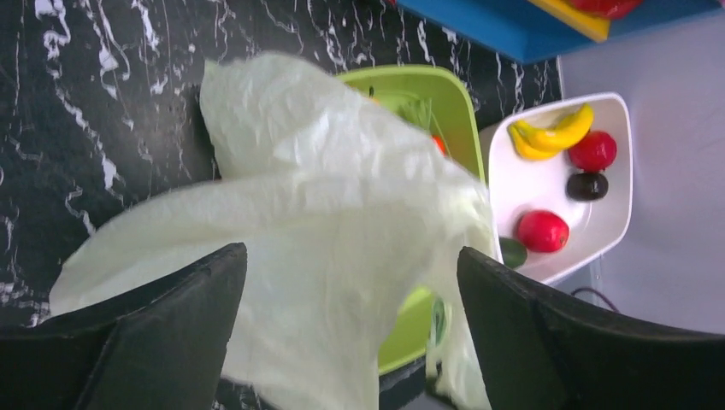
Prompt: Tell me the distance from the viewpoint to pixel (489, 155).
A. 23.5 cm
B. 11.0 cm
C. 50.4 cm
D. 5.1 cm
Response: C

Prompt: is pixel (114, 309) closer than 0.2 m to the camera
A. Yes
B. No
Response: A

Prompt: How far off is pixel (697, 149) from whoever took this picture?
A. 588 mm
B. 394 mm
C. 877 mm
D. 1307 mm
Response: A

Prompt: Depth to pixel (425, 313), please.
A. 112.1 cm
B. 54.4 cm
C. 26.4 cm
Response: B

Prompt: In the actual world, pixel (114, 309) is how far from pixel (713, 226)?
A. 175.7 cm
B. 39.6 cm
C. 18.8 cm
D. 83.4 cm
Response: D

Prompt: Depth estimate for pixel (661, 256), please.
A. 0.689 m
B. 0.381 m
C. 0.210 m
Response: A

